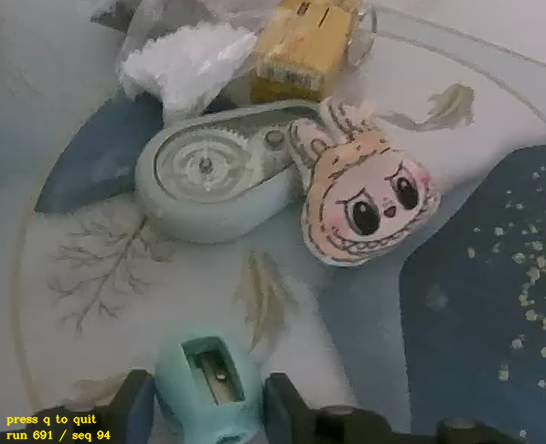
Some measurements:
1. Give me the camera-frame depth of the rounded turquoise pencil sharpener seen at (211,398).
about 13.1 cm
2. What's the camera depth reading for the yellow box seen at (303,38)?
about 21.8 cm
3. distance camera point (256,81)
about 21.8 cm
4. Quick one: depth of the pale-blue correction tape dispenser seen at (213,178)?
about 19.8 cm
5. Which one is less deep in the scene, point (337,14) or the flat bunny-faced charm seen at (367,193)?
the flat bunny-faced charm seen at (367,193)
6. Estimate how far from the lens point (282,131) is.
about 20.9 cm
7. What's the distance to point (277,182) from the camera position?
about 19.7 cm
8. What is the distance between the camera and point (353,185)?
about 18.2 cm
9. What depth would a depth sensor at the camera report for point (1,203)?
about 20.7 cm
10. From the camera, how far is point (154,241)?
about 20.0 cm
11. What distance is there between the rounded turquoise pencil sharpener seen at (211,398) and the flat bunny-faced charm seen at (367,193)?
about 8.6 cm
